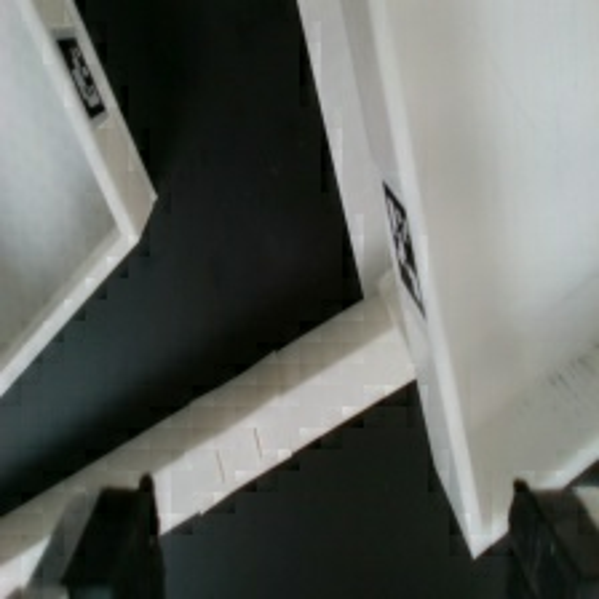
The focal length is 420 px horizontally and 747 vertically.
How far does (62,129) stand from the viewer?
0.20 m

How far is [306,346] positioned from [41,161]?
140 millimetres

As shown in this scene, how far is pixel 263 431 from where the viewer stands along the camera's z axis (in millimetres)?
215

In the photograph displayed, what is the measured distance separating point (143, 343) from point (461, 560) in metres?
0.22

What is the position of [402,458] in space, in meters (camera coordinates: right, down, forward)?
(0.063, 0.059, 0.269)

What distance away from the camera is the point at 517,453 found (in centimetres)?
13.6

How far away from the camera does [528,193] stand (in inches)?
5.30

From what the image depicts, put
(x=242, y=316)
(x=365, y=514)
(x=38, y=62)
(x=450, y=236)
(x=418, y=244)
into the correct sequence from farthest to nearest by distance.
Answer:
(x=365, y=514), (x=242, y=316), (x=38, y=62), (x=450, y=236), (x=418, y=244)

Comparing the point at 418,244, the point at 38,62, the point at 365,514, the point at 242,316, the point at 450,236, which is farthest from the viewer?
the point at 365,514

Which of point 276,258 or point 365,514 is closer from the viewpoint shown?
point 276,258

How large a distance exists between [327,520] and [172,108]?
0.17 metres

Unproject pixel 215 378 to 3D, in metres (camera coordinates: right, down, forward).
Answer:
(-0.050, 0.027, 0.240)

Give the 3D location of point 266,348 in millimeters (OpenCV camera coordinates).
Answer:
(-22, 17, 240)

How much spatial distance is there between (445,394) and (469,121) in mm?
47

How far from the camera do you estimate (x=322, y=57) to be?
21.1 centimetres

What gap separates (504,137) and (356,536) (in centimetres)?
18.9

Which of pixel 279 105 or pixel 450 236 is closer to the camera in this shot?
pixel 450 236

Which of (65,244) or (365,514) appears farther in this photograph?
(365,514)

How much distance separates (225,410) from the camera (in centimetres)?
22.4

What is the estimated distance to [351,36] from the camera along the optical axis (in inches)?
4.46

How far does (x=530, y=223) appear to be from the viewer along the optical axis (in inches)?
5.38

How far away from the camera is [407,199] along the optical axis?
10.2 centimetres
